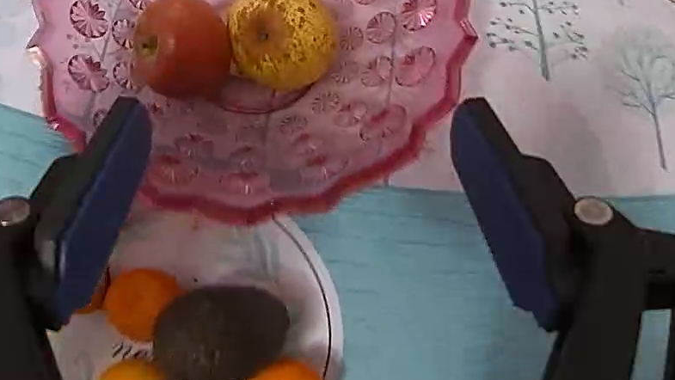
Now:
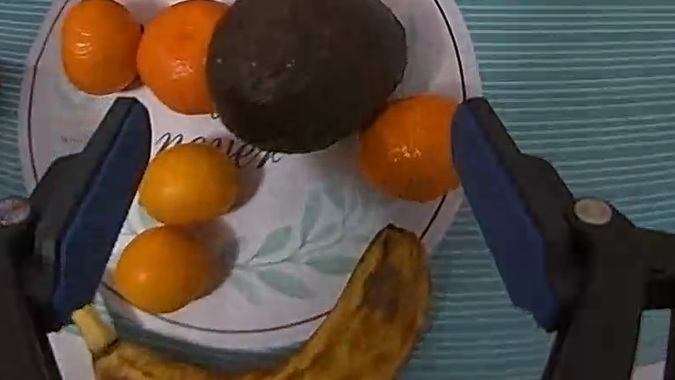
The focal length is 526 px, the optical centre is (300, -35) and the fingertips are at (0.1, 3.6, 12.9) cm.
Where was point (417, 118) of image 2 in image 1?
[287, 374]
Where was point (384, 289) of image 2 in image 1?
out of view
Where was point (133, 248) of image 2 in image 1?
out of view
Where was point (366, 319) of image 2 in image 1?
out of view
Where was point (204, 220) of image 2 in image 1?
out of view
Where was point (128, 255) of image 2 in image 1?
out of view
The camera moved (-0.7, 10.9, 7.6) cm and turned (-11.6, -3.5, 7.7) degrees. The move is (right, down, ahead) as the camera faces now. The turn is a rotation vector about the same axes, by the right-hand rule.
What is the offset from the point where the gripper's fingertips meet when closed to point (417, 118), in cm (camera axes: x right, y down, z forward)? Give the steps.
Match in image 1: (287, 374)
Lens distortion: too large to triangulate
Depth by eye ≈ 15.9 cm
Right of the camera ≈ 3.7 cm
Down from the camera ≈ 4.8 cm
From the fingertips = (right, down, depth) - fingertips = (3.7, 4.8, 15.9) - (0.1, 3.6, 12.9) = (3.6, 1.2, 3.0) cm
Between the fingers? no
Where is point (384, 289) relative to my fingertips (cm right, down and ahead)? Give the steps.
Match in image 1: out of view, so can't triangulate
Depth by eye ≈ 14.4 cm
Right of the camera ≈ 2.7 cm
Down from the camera ≈ 10.4 cm
From the fingertips = (right, down, depth) - fingertips = (2.7, 10.4, 14.4) - (0.1, 3.6, 12.9) = (2.6, 6.8, 1.5) cm
Between the fingers? no
